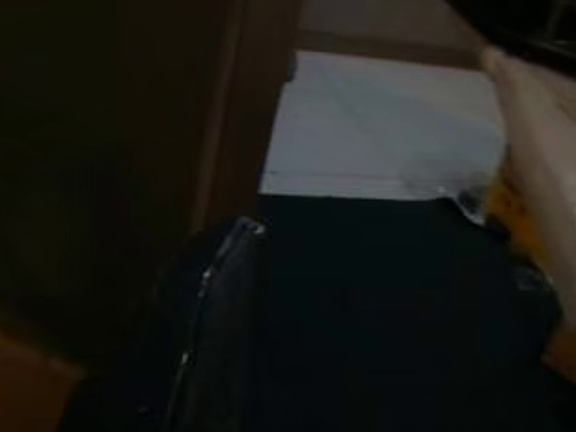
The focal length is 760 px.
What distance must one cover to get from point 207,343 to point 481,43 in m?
0.130

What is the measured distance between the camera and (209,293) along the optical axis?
0.280ft

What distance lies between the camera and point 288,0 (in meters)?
0.646

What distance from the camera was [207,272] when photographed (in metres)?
0.088

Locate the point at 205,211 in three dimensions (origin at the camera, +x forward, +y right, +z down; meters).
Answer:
(0.726, -0.075, -0.006)

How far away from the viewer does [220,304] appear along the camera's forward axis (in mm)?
88

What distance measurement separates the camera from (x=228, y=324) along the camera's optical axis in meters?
0.090

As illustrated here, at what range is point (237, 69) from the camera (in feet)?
2.188

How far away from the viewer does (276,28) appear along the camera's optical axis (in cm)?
65.5

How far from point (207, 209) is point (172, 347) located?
2.130 ft

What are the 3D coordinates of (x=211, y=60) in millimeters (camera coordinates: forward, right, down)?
(662, -66, -136)

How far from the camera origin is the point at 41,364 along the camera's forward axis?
0.494m

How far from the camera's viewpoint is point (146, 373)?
77 millimetres

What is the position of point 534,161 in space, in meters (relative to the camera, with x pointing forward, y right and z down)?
(0.178, 0.059, -0.013)
